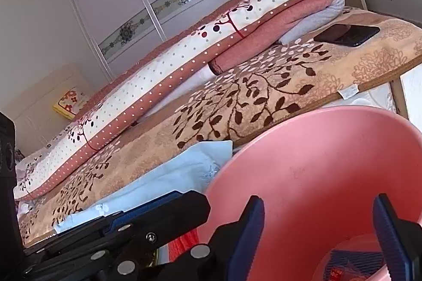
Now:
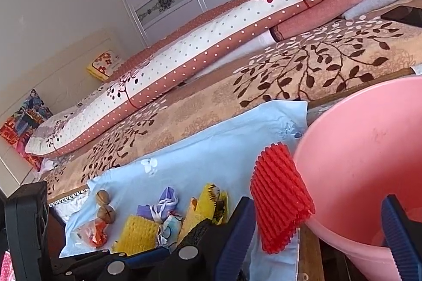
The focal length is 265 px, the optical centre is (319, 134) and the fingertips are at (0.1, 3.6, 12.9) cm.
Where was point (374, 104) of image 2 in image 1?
[285, 141]
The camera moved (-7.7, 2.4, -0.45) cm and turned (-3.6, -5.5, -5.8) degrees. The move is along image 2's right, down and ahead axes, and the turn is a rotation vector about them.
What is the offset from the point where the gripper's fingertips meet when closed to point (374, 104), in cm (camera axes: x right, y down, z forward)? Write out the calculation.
In image 1: (285, 141)
Lens distortion: small
Without the rotation = (285, 141) rotated by (3.6, 5.5, 5.8) degrees = (311, 122)
Disparity in x = 311 − 374 = -63 px
Pixels from centre = 311 − 319 = -8 px
Depth = (focal length × move right − pixels from centre × move ahead) ÷ disparity = (265 × (-7.7) − (-8) × (-0.45)) ÷ (-63) = (-2040.5 − 3.6) ÷ (-63) = -2044.1 ÷ (-63) = 32.4 cm
Right of the camera ≈ 6.8 cm
Down from the camera ≈ -3.8 cm
From the fingertips = (right, down, depth) − fingertips = (6.8, -3.8, 32.4) − (0.1, 3.6, 12.9) = (6.7, -7.4, 19.5) cm
Is that point where the fingertips would close? no
